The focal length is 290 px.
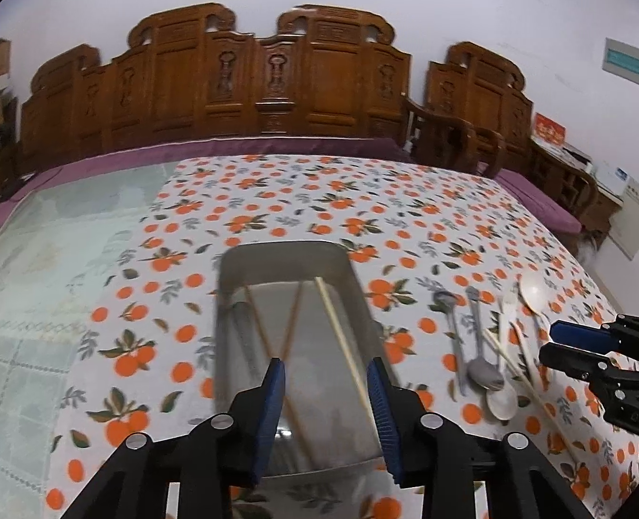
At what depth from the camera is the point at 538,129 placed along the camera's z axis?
49.28 inches

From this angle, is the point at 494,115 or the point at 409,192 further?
the point at 494,115

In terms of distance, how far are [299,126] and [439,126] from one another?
1.929ft

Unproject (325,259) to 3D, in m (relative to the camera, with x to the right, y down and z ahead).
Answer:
(0.006, 0.000, 0.300)

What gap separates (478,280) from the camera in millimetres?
357

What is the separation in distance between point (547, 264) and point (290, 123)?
43.36 inches

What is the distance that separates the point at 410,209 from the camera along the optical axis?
491mm

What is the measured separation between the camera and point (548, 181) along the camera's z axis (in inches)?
45.32

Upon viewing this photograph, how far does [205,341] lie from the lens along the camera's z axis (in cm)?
24.8

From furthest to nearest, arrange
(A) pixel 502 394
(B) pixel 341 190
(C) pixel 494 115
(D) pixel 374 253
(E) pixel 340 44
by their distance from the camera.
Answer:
(C) pixel 494 115 > (E) pixel 340 44 > (B) pixel 341 190 > (D) pixel 374 253 > (A) pixel 502 394

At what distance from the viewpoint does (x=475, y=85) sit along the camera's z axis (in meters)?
1.15

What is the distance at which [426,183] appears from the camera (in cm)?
60.3

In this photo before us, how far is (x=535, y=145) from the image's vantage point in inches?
48.33

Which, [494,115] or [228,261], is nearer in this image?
[228,261]

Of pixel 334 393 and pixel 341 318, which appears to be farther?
pixel 341 318

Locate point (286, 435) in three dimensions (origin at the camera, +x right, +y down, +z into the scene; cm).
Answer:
(-2.5, 13.0, 18.8)

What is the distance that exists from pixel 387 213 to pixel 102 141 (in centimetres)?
138.8

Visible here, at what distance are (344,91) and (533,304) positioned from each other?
1.17 meters

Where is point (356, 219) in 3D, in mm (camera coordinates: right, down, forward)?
(56, -62, 441)

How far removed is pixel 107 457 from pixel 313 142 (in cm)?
112.9

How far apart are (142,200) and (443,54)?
57.43 inches

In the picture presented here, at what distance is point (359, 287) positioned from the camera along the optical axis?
0.818ft

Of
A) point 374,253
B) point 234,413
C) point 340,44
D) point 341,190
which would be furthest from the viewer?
point 340,44
